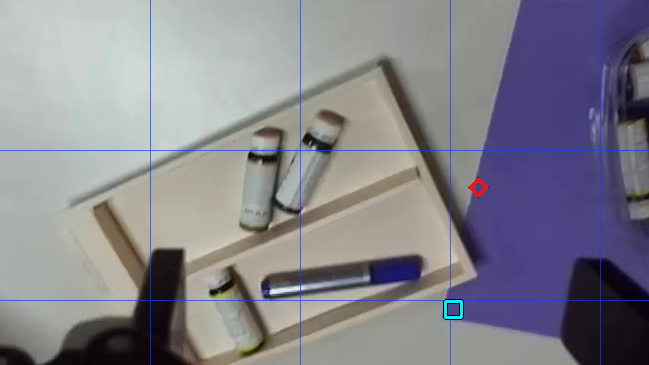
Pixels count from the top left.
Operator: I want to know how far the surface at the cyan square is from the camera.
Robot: About 23.5 inches from the camera.
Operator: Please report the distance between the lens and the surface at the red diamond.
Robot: Approximately 22.2 inches.
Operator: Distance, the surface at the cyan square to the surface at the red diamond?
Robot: approx 4.2 inches
